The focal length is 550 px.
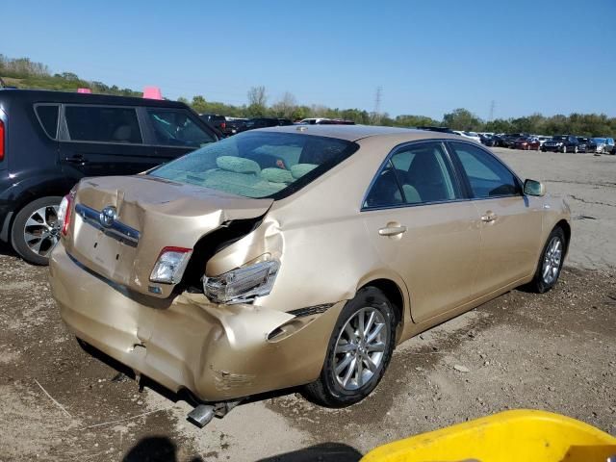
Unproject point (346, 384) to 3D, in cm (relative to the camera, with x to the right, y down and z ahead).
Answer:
(22, 88, 317)

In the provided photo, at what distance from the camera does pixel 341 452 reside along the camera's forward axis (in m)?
2.80

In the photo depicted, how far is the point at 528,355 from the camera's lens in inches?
163

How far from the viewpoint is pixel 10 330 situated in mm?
4016

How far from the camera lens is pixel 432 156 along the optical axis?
4012mm

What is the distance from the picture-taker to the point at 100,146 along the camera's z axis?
597 cm

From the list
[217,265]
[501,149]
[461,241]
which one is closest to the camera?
[217,265]

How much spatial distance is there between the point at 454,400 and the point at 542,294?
2631 millimetres

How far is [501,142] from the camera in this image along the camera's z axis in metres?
54.9

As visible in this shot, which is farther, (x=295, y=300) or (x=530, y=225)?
(x=530, y=225)

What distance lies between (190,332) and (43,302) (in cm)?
259

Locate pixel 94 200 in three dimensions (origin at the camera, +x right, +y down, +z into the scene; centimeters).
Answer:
(-113, -16, 294)

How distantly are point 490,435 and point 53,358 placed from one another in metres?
2.90

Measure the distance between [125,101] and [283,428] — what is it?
15.4 ft

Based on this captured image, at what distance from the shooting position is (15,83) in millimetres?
30391

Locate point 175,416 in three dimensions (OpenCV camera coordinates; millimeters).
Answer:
(-728, 1019, 3043)

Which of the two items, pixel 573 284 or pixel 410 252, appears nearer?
pixel 410 252

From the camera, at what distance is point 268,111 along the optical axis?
261 ft

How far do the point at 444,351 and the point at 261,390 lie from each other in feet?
6.21

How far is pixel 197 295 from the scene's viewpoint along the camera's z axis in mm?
2656

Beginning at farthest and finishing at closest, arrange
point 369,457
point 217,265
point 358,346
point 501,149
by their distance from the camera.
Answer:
point 501,149 > point 358,346 > point 217,265 > point 369,457

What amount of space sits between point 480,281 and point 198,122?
4338 mm

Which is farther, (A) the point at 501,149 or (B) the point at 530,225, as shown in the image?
(A) the point at 501,149
